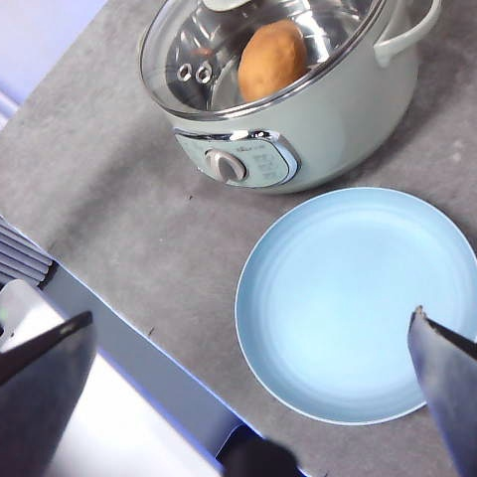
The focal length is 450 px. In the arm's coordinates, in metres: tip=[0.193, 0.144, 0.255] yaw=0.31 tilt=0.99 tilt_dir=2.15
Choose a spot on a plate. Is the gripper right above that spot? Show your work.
Plate: at (355, 297)
Where the gripper would land: (379, 444)
Gap right in the picture ≈ -0.003 m
Gap up in the picture ≈ 0.112 m
Picture right, in the arm's axes = (cos(yaw), sin(yaw)) = (cos(0.31), sin(0.31)) = (0.952, 0.305)
Picture up, in the arm's axes = (-sin(yaw), cos(yaw)) = (-0.305, 0.952)
Move = gap right × picture right + gap up × picture up = -0.003 × (0.952, 0.305) + 0.112 × (-0.305, 0.952) = (-0.037, 0.106) m
Target = tip + move = (0.193, 0.144) + (-0.037, 0.106) = (0.156, 0.250) m
Length of the move = √((-0.037)² + 0.106²) = 0.112 m
Lined up (within 0.02 m)? 0.112 ≥ 0.02, so no
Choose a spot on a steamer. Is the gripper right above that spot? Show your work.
Steamer: at (325, 119)
Where the gripper would land: (379, 444)
Gap right in the picture ≈ 0.005 m (as if seen from straight overhead; perspective puts the point's pixel left of the landing spot)
Gap up in the picture ≈ 0.223 m
Picture right, in the arm's axes = (cos(yaw), sin(yaw)) = (cos(0.31), sin(0.31)) = (0.952, 0.305)
Picture up, in the arm's axes = (-sin(yaw), cos(yaw)) = (-0.305, 0.952)
Move = gap right × picture right + gap up × picture up = 0.005 × (0.952, 0.305) + 0.223 × (-0.305, 0.952) = (-0.063, 0.214) m
Target = tip + move = (0.193, 0.144) + (-0.063, 0.214) = (0.130, 0.358) m
Length of the move = √((-0.063)² + 0.214²) = 0.223 m
Lined up (within 0.02 m)? 0.223 ≥ 0.02, so no
